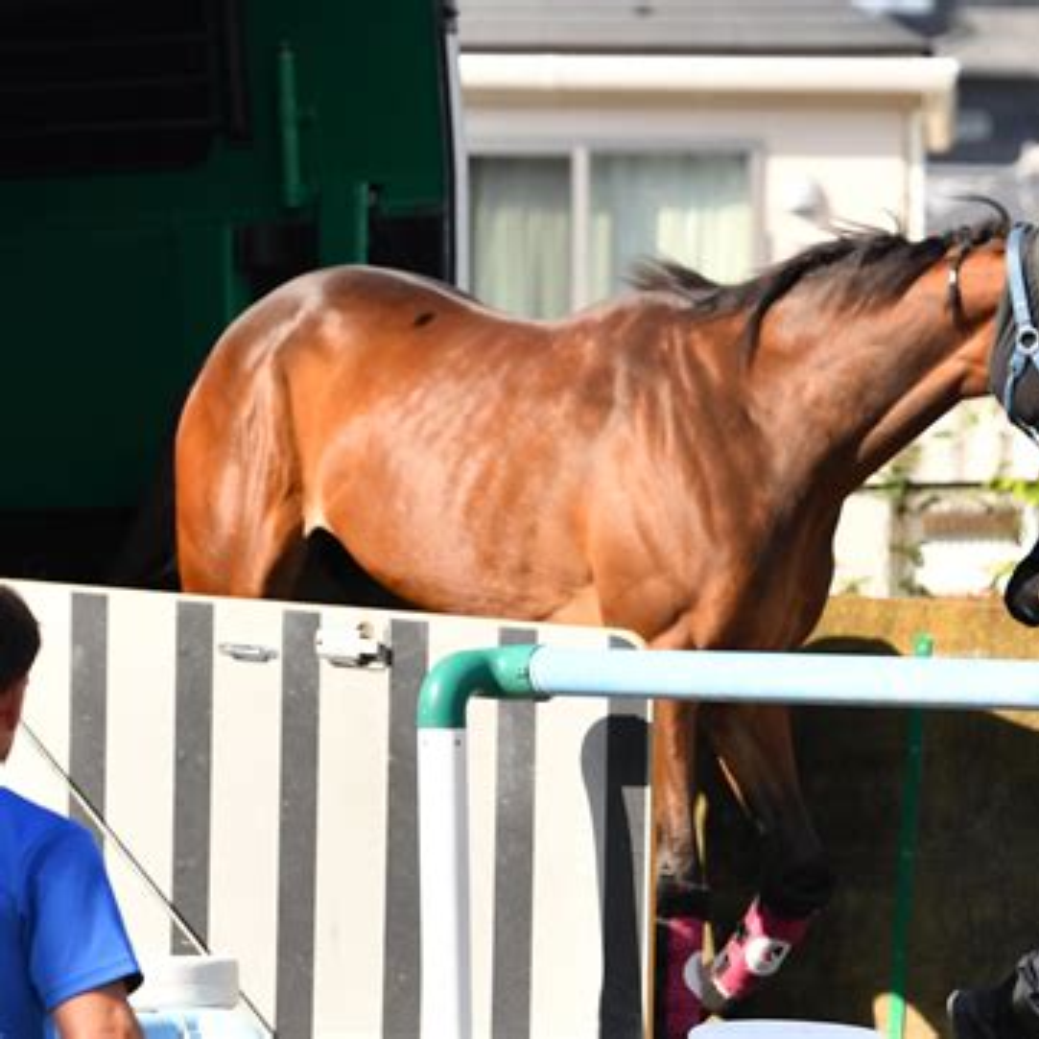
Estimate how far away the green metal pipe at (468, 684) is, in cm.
849.2
